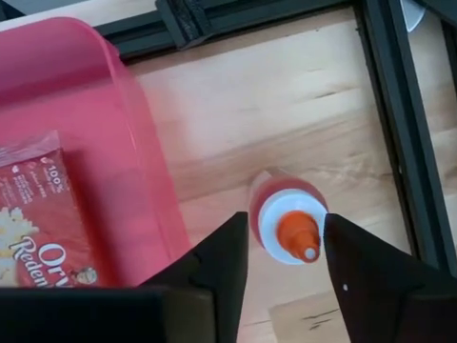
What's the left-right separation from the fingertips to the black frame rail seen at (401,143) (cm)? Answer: I'd say 8.1 centimeters right.
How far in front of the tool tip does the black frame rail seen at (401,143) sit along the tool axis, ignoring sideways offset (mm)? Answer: About 95 millimeters, forward only.
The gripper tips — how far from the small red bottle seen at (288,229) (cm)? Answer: Roughly 0.2 centimeters.
